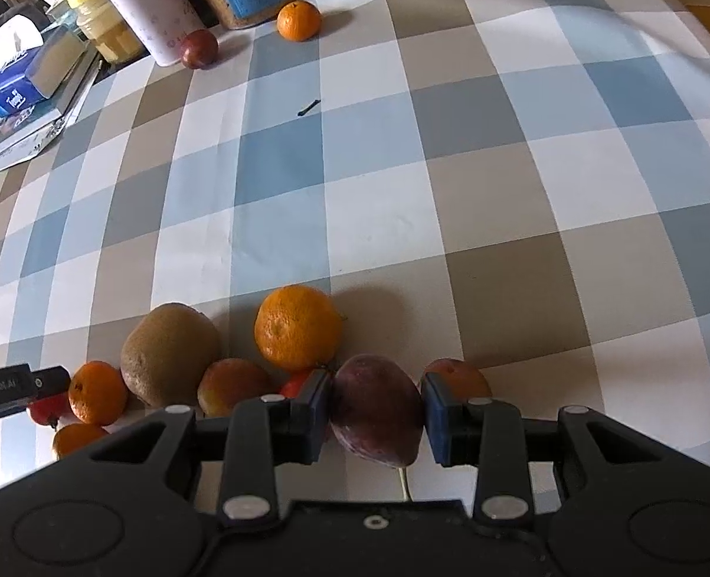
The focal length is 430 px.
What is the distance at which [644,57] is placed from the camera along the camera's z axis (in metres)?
0.244

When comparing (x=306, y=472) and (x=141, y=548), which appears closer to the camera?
(x=141, y=548)

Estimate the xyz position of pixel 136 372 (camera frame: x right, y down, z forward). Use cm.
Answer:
(-11.7, 4.6, 21.2)

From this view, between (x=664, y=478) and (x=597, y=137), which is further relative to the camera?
(x=597, y=137)

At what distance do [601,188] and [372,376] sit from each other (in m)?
0.184

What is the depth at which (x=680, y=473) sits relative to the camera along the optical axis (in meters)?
0.054

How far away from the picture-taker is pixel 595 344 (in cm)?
19.5

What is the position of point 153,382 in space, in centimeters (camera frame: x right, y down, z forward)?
(-10.5, 4.9, 20.9)

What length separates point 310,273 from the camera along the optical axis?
253 millimetres

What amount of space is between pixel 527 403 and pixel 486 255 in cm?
8.1

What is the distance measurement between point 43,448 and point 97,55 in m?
0.513

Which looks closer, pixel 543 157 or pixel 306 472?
pixel 306 472

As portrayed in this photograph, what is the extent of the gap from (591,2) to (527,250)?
0.256 meters

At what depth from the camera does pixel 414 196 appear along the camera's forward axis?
0.253 meters

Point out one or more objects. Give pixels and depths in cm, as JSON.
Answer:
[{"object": "worktop", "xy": [486, 170], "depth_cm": 24.6}, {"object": "purple plum", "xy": [376, 410], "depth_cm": 12.8}]

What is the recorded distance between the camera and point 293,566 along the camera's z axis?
4.7cm

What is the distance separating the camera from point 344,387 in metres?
0.133

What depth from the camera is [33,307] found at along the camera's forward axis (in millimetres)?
320
